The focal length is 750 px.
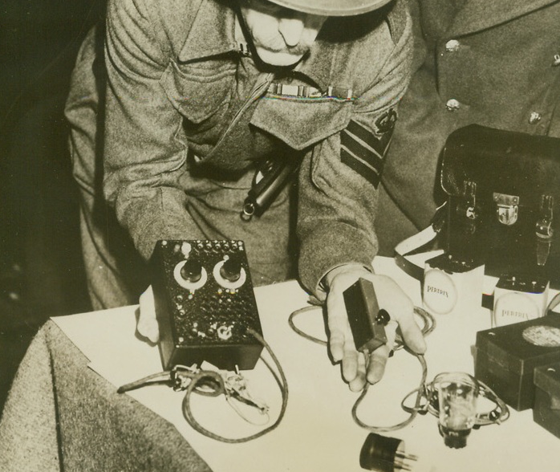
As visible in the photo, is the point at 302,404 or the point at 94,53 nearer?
the point at 302,404

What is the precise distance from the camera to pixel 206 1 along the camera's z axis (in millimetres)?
1256

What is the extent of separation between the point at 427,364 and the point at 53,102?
6.74 ft

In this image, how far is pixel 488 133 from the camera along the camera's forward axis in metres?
1.38

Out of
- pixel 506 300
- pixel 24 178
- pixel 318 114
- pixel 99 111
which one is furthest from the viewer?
pixel 24 178

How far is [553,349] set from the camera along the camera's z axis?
90 cm

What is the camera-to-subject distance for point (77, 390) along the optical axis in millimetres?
1029

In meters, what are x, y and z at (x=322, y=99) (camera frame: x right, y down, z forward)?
(0.08, -0.25, 1.36)

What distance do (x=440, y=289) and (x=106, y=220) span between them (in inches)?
37.4

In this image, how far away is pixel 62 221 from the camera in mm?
3190

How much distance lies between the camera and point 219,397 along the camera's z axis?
952 millimetres

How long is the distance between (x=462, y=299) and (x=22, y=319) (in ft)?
7.08

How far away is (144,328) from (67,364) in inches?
4.6

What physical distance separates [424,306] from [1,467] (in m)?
0.68

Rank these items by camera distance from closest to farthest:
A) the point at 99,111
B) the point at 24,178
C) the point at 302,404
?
the point at 302,404
the point at 99,111
the point at 24,178

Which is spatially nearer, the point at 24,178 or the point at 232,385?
the point at 232,385

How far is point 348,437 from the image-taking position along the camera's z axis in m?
0.87

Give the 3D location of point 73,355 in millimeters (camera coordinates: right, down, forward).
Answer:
(-284, 164, 1048)

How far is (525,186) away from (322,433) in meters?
0.62

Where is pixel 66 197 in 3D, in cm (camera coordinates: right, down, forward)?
(-86, -16, 304)

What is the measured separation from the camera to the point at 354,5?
0.98 metres

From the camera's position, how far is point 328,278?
1.21 metres

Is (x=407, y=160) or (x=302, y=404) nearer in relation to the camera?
(x=302, y=404)
